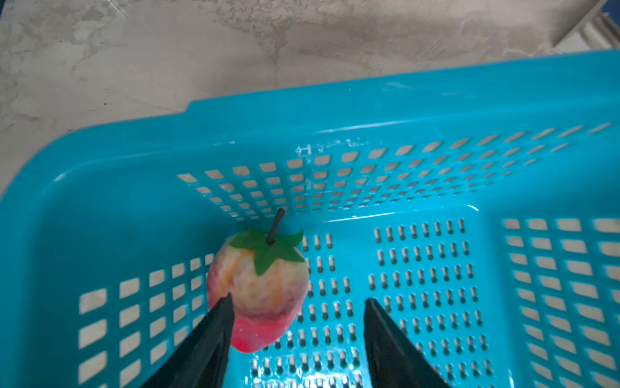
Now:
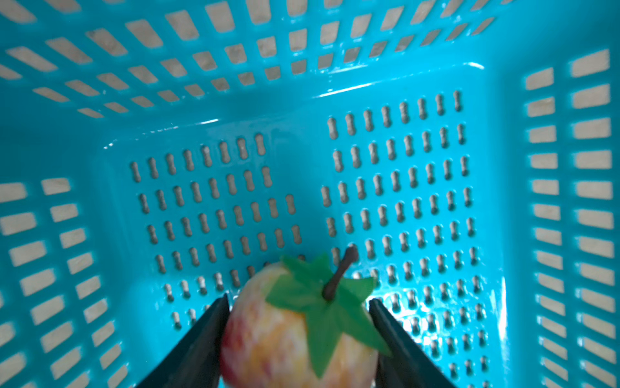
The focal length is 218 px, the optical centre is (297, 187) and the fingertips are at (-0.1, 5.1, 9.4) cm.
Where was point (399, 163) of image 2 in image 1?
[423, 263]
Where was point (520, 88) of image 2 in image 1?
[501, 226]
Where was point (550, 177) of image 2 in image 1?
[529, 288]
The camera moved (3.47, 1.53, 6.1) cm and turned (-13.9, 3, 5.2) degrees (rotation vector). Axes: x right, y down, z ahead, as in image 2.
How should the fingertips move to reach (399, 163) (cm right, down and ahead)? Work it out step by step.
Match in image 1: (423, 263)
Lens distortion: small, but non-square pixels can throw off triangulation
Depth ≈ 10.8 cm
Right of the camera = (x - centre x) · depth / focal length = (399 - 297) · 10.8 / 218 = 5.1 cm
Down from the camera = (y - centre y) · depth / focal length = (163 - 187) · 10.8 / 218 = -1.2 cm
Offset = (right, down, depth) - fingertips = (5.1, -1.2, 10.8) - (-0.1, 5.1, 9.4) = (5.2, -6.3, 1.4) cm
Between the fingers? no
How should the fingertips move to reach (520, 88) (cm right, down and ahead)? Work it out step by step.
Match in image 1: (501, 226)
Lens distortion: small, but non-square pixels can throw off triangulation
Depth ≈ 9.2 cm
Right of the camera ≈ 9.5 cm
Down from the camera ≈ -3.9 cm
Offset = (right, down, depth) - fingertips = (9.5, -3.9, 9.2) - (-0.1, 5.1, 9.4) = (9.6, -9.0, -0.2) cm
Between the fingers? no
